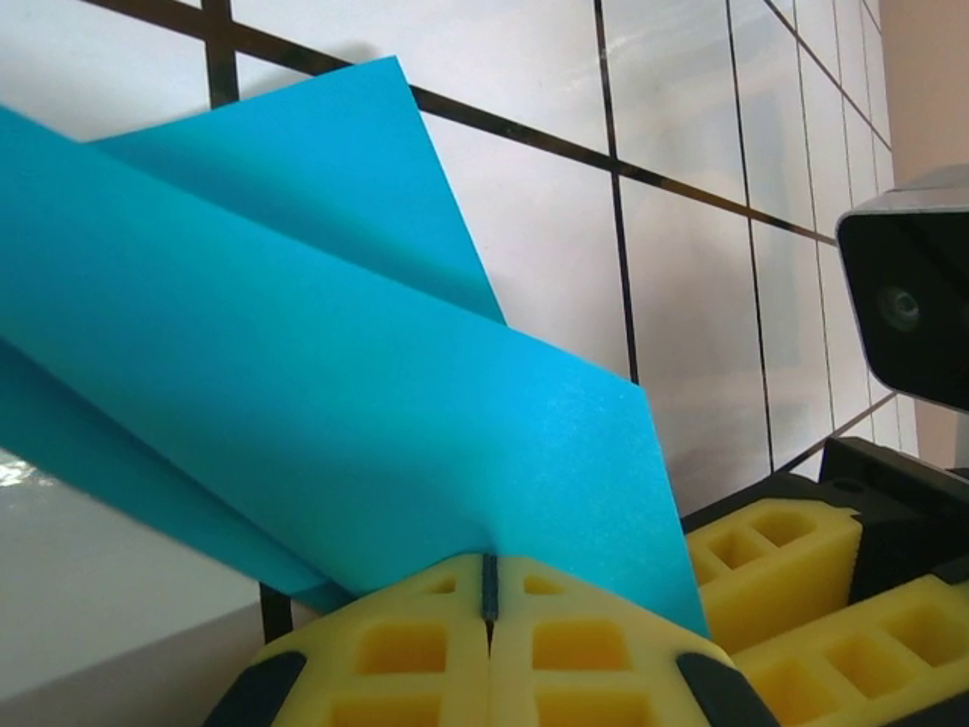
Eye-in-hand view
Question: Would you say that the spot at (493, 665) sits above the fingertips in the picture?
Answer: no

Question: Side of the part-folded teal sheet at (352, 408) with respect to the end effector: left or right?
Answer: left

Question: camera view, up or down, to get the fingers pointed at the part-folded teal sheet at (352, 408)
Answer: up

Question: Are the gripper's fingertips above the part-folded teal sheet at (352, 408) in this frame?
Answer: no

